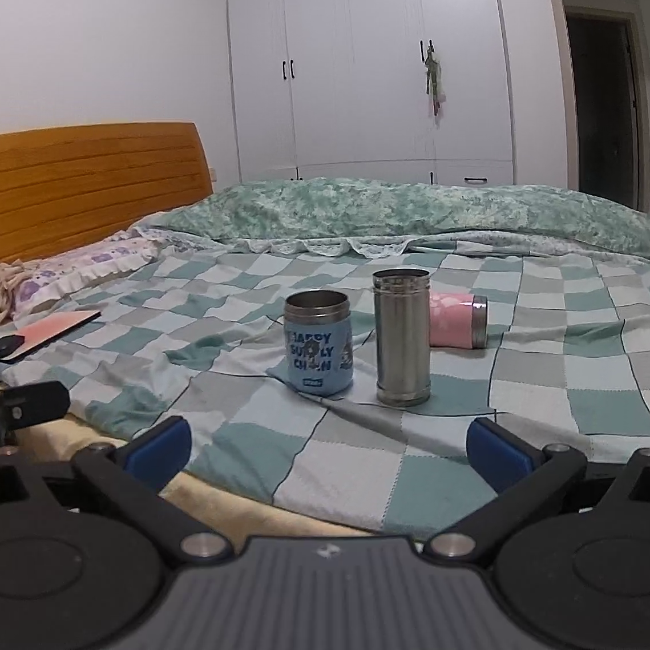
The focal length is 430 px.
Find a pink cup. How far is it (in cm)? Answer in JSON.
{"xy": [457, 316], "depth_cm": 56.0}
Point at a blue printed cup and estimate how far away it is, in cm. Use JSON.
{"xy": [318, 316], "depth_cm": 46.5}
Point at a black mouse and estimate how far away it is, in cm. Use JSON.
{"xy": [7, 344], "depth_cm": 66.5}
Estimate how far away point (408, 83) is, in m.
2.014
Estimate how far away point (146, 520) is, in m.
0.062
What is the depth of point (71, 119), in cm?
144.6
